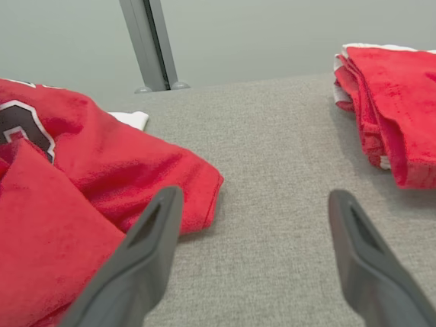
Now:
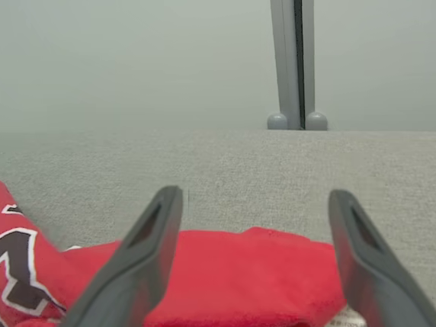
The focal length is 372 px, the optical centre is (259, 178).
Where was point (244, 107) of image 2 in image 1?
[108, 85]
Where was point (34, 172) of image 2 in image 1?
out of view
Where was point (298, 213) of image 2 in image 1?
hidden
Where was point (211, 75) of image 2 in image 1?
[67, 56]
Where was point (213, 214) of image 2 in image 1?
hidden
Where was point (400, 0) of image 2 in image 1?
out of view
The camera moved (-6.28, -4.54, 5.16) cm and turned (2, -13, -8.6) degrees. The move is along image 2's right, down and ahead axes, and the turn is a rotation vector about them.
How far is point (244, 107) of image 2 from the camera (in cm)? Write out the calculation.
Match in image 1: (108, 85)
Lens distortion: small
Corrected for the turn = (108, 85) rotated by (-2, 13, 8.6) degrees = (213, 90)
Parallax in x = 213 − 244 = -31 px
Pixels from centre = 213 − 259 = -46 px
Depth = (focal length × move right − pixels from centre × move ahead) ÷ parallax = (372 × (-6.28) − (-46) × 5.16) ÷ (-31) = (-2336.16 − (-237.36)) ÷ (-31) = -2098.8 ÷ (-31) = 67.7 cm
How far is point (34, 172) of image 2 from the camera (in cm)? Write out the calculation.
Match in image 1: out of view, so can't triangulate
Depth ≈ 35.9 cm
